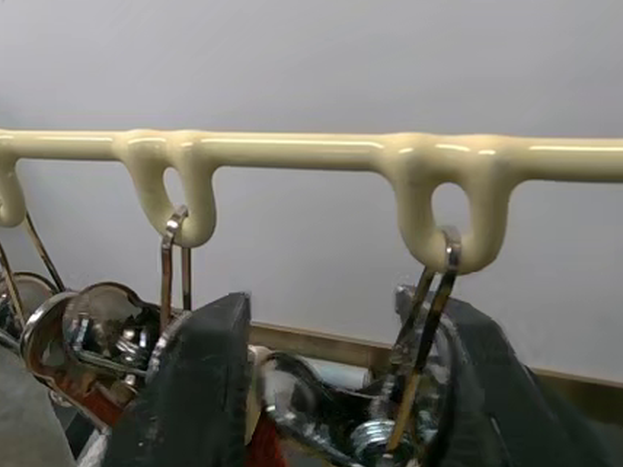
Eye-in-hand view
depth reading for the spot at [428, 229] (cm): 8
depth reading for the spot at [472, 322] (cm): 8
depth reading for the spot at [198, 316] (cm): 9
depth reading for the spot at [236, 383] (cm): 7
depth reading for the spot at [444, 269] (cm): 8
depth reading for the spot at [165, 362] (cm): 8
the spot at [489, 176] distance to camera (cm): 8
